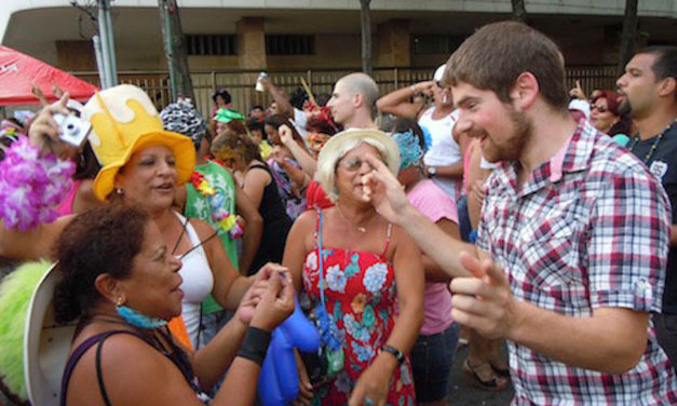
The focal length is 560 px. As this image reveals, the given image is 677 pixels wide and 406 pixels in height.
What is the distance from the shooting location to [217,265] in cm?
285

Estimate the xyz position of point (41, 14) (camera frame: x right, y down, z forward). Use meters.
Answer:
(-9.18, -5.82, 17.19)

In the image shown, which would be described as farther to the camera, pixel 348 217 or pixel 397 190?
pixel 348 217

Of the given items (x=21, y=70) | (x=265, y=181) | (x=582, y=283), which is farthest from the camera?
(x=21, y=70)

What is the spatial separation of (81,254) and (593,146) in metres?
1.63

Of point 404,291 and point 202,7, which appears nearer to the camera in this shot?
point 404,291

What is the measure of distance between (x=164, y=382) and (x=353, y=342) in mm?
1093

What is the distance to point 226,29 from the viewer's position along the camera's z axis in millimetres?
20859

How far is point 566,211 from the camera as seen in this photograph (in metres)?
1.59

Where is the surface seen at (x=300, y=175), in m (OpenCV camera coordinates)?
(-0.38, -0.28, 5.55)

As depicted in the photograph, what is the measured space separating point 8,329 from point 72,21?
19.2 metres

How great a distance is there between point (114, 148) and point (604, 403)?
232cm

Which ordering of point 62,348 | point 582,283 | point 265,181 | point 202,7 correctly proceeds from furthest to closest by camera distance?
1. point 202,7
2. point 265,181
3. point 62,348
4. point 582,283

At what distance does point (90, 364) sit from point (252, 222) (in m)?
2.43

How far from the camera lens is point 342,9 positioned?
61.0 ft

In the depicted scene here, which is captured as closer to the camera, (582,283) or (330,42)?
(582,283)

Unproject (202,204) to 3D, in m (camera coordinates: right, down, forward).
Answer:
(-0.89, 0.01, 3.63)

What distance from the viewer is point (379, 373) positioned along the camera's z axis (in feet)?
7.82

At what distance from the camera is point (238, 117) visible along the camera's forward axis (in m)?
6.18

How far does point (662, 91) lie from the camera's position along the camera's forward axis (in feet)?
10.8

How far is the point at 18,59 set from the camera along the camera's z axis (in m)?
7.33

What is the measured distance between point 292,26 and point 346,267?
1971cm

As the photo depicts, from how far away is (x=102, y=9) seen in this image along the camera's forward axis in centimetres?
667
